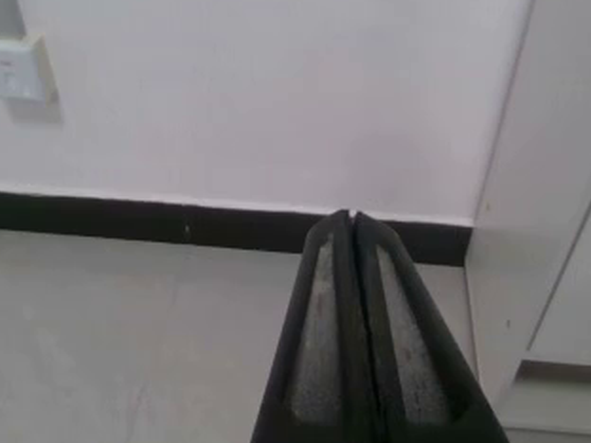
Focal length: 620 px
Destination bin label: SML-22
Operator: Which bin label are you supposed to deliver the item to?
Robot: The item should go to the bin labelled SML-22.
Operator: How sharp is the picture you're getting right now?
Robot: Somewhat blurry and soft.
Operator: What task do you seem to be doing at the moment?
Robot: No particular task is clear, as my gripper is just pointing towards a bare floor and wall with its fingertips together.
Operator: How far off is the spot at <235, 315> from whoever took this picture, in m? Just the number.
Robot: 0.731
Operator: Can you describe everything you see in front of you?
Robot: My two dark gripper fingers are pointing forward with their tips together, over a pale, glossy floor. Beyond them is a plain whitish wall with a black baseboard and a white switch or socket plate at the upper left. A white cabinet-like panel stands along the right side.
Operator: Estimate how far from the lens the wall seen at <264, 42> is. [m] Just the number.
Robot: 0.640
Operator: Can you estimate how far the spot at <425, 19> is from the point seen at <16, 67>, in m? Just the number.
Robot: 0.419
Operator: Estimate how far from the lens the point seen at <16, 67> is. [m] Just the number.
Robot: 0.645
